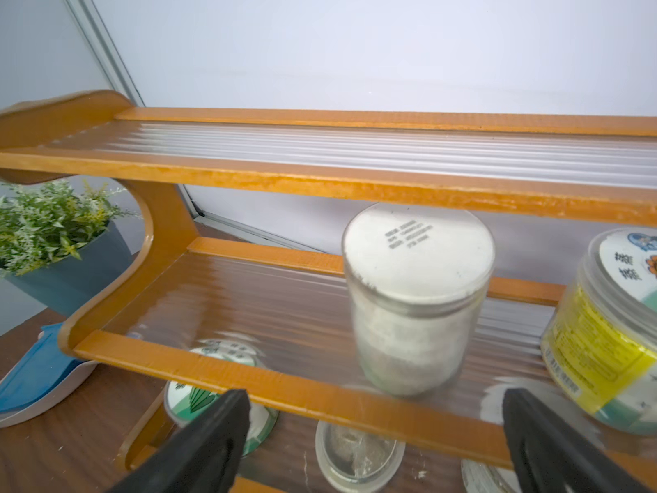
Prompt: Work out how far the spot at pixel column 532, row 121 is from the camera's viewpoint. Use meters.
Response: Maybe 0.154 metres.

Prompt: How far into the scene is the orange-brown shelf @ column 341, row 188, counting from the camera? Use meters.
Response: 0.120 metres, roughly.

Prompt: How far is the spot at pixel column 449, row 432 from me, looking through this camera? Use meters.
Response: Approximately 0.158 metres.

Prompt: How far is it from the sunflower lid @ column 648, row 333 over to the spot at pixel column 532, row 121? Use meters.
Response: About 0.119 metres apart.

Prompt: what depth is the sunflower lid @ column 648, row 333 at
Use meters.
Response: I'd estimate 0.111 metres.

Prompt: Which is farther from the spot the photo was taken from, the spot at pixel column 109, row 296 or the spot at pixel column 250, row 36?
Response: The spot at pixel column 250, row 36 is further away.

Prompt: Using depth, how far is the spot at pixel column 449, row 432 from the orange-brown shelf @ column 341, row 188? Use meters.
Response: About 0.150 metres, straight-line.

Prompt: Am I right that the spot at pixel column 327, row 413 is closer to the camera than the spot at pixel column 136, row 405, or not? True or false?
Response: true

